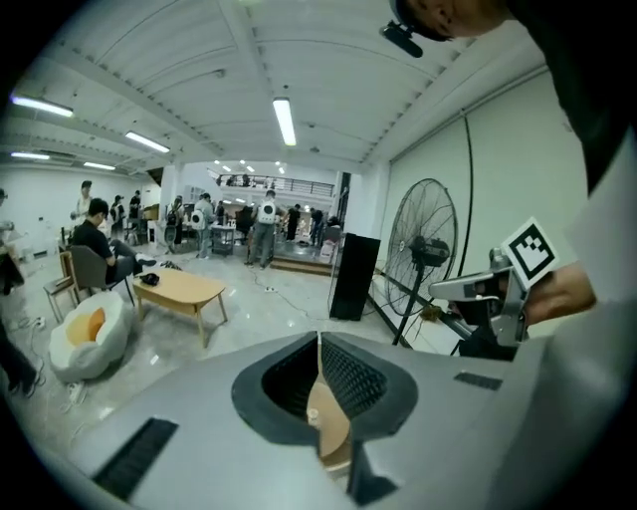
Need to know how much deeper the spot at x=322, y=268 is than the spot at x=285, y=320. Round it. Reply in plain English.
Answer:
Looks like 2.0 m.
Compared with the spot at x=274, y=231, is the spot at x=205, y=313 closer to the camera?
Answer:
yes
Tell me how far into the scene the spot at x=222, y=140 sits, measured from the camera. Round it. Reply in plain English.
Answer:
I'd say 2.7 m.
